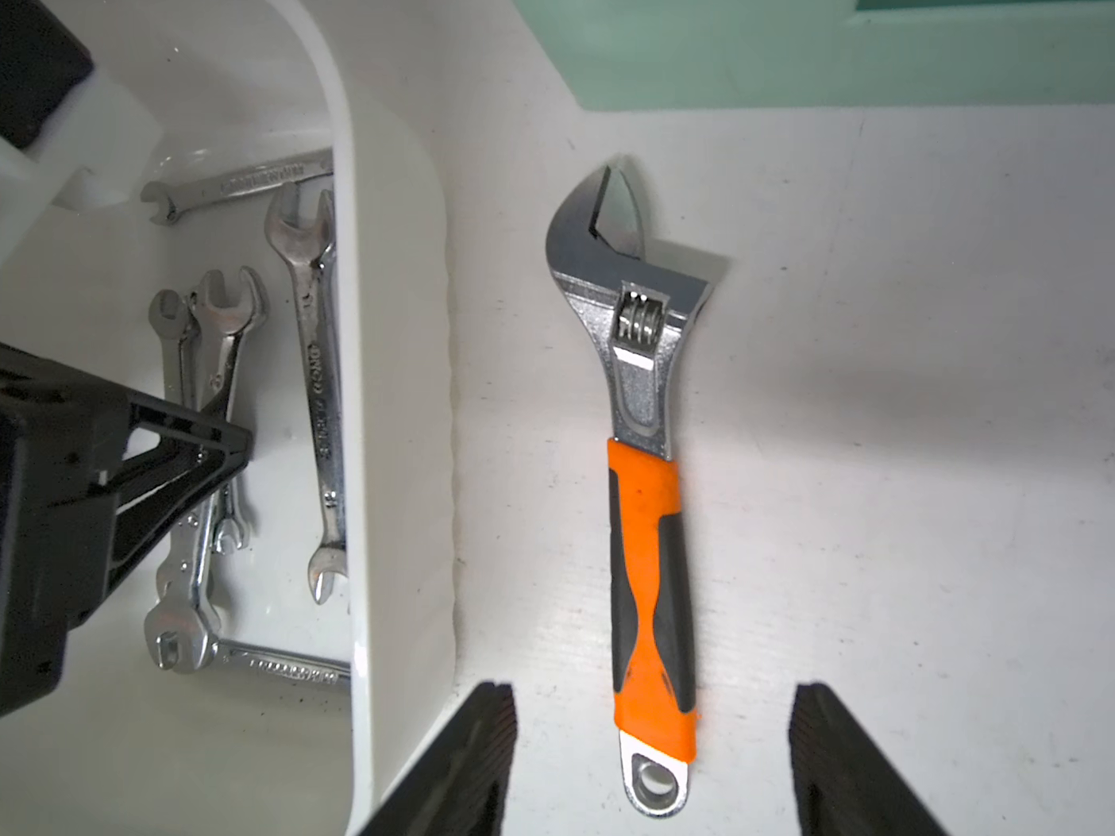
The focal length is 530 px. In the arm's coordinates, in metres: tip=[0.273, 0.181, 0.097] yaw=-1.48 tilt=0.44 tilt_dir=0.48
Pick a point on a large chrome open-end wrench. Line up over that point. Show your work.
Large chrome open-end wrench: at (184, 618)
Going straight down, the gripper lands at: (683, 561)
Offset right in the picture ~ -0.206 m
Offset up in the picture ~ -0.036 m
Picture right, in the arm's axes = (cos(yaw), sin(yaw)) = (cos(-1.48), sin(-1.48)) = (0.091, -0.996)
Picture up, in the arm's axes = (-sin(yaw), cos(yaw)) = (0.996, 0.091)
Move = offset right * picture right + offset up * picture up = -0.206 * (0.091, -0.996) + (-0.036) * (0.996, 0.091) = (-0.055, 0.202) m
Target = tip + move = (0.273, 0.181) + (-0.055, 0.202) = (0.218, 0.383) m
Length of the move = sqrt((-0.055)**2 + 0.202**2) = 0.209 m
Lined up before moving (within 0.02 m)? 0.209 >= 0.02, so no
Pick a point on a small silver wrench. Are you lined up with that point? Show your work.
Small silver wrench: at (306, 244)
Going straight down, the gripper lands at: (683, 561)
Offset right in the picture ~ -0.142 m
Offset up in the picture ~ 0.102 m
Picture right, in the arm's axes = (cos(yaw), sin(yaw)) = (cos(-1.48), sin(-1.48)) = (0.091, -0.996)
Picture up, in the arm's axes = (-sin(yaw), cos(yaw)) = (0.996, 0.091)
Move = offset right * picture right + offset up * picture up = -0.142 * (0.091, -0.996) + 0.102 * (0.996, 0.091) = (0.089, 0.151) m
Target = tip + move = (0.273, 0.181) + (0.089, 0.151) = (0.362, 0.332) m
Length of the move = sqrt(0.089**2 + 0.151**2) = 0.175 m
Lined up (within 0.02 m)? 0.175 >= 0.02, so no
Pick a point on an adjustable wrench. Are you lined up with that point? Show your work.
Adjustable wrench: at (634, 303)
Going straight down, the gripper lands at: (683, 561)
Offset right in the picture ~ -0.016 m
Offset up in the picture ~ 0.078 m
Picture right, in the arm's axes = (cos(yaw), sin(yaw)) = (cos(-1.48), sin(-1.48)) = (0.091, -0.996)
Picture up, in the arm's axes = (-sin(yaw), cos(yaw)) = (0.996, 0.091)
Move = offset right * picture right + offset up * picture up = -0.016 * (0.091, -0.996) + 0.078 * (0.996, 0.091) = (0.076, 0.023) m
Target = tip + move = (0.273, 0.181) + (0.076, 0.023) = (0.349, 0.204) m
Length of the move = sqrt(0.076**2 + 0.023**2) = 0.079 m
Lined up (within 0.02 m)? 0.079 >= 0.02, so no
